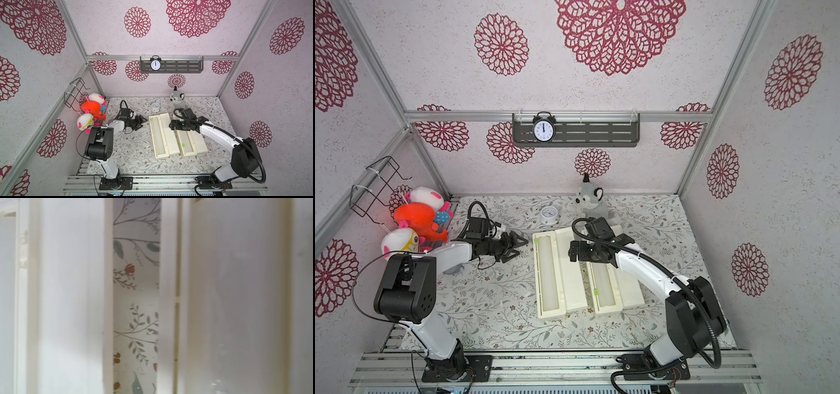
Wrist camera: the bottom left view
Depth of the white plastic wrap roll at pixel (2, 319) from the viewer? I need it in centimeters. around 16.1 centimeters
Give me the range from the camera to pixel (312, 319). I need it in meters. around 0.136 meters
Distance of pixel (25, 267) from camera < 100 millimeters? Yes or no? no
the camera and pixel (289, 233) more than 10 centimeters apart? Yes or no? yes
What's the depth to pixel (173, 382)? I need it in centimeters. around 13.6 centimeters
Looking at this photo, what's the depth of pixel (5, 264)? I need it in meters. around 0.165 meters
